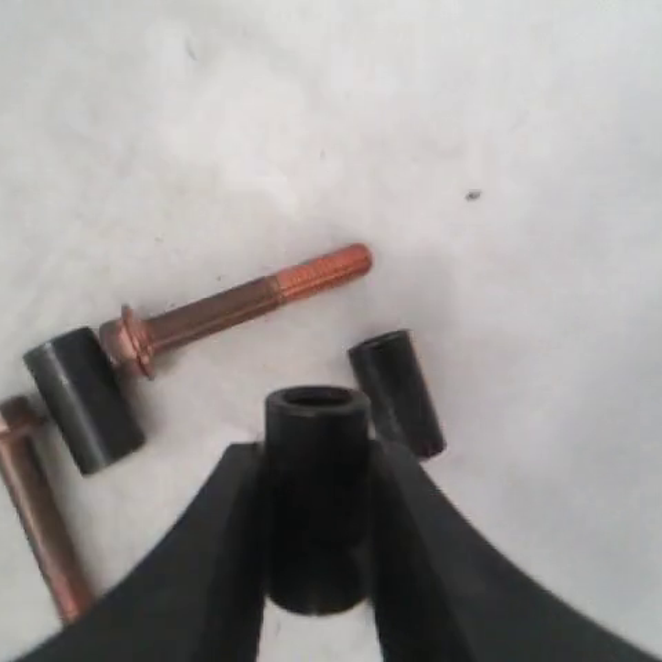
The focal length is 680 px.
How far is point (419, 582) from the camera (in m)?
0.07
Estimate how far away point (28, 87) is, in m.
0.17
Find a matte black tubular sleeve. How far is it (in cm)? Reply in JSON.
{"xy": [315, 428], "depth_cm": 10.3}
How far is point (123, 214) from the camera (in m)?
0.18
